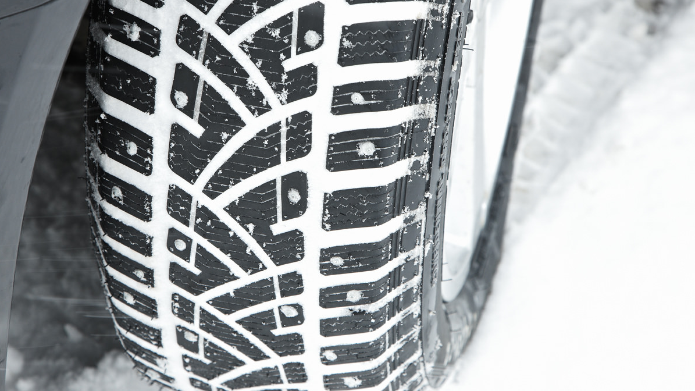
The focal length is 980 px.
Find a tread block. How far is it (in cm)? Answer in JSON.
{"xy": [372, 203], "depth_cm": 55.5}
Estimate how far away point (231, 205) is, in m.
0.559
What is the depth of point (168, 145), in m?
0.553
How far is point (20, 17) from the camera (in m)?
0.449
